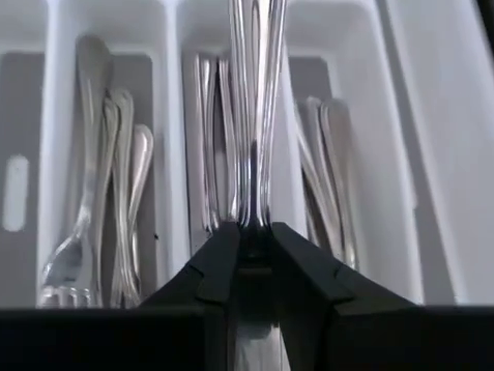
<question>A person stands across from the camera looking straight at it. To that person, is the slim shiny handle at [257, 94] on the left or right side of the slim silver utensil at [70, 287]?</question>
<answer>Left</answer>
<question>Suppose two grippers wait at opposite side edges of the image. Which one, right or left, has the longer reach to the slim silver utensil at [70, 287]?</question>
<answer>Right</answer>
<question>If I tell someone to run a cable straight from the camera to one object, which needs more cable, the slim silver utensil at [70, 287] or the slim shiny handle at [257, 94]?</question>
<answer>The slim silver utensil</answer>
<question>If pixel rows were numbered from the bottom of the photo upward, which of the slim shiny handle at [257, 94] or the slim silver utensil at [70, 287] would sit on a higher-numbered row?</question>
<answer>The slim shiny handle</answer>
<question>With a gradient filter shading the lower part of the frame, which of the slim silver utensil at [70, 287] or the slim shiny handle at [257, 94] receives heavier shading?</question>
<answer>The slim silver utensil</answer>
